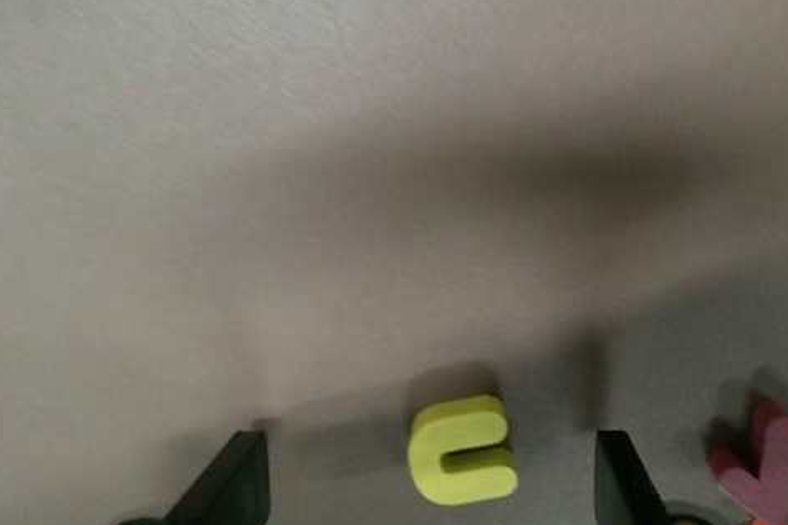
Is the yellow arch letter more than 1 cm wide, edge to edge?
Yep

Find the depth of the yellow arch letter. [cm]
15.6 cm

